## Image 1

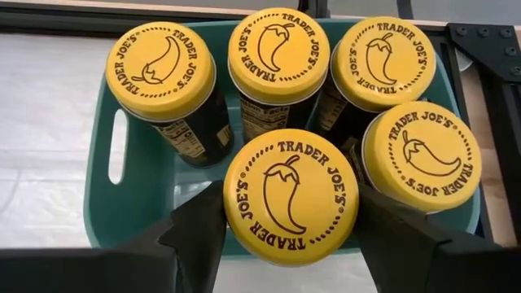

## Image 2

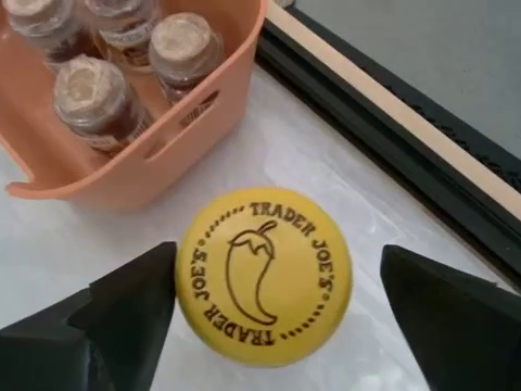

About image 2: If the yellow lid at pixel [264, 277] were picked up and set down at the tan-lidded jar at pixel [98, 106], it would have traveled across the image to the left.
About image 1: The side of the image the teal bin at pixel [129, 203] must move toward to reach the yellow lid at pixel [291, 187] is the right.
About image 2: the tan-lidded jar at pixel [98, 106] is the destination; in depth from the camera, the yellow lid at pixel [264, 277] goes farther
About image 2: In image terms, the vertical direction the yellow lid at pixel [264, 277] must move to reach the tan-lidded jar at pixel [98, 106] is up.
